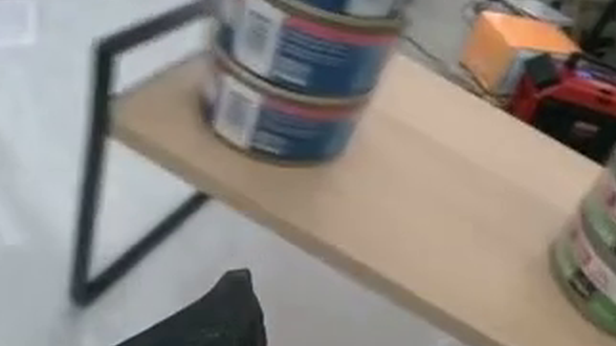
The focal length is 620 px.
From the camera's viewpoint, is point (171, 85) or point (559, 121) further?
point (559, 121)

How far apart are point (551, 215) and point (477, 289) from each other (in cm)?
9.1

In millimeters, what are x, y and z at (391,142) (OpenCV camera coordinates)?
(48, -17, 352)

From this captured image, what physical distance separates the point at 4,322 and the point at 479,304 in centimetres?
26.7

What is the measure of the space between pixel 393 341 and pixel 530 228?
0.154 metres

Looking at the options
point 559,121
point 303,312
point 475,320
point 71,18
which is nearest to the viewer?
point 475,320

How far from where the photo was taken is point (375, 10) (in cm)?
25.0

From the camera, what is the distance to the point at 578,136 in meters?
2.035

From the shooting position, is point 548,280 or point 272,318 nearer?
point 548,280

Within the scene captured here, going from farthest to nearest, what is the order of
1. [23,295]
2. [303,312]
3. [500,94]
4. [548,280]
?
[500,94], [303,312], [23,295], [548,280]

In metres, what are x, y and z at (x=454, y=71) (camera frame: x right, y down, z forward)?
(0.615, -0.423, 2.547)

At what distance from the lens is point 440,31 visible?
2.816 metres

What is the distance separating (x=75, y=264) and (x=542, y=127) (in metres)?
1.907

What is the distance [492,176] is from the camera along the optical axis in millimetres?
354

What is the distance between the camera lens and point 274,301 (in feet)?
1.428

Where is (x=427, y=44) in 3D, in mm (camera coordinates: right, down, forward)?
(525, -555, 2668)

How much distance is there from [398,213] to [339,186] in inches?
1.28

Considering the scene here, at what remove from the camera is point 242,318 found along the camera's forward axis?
3.57 inches

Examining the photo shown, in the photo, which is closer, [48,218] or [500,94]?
[48,218]

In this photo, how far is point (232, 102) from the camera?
11.27 inches

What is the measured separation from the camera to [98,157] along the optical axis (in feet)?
1.024

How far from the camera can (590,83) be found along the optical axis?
1.942 m

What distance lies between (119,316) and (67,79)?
0.244 m
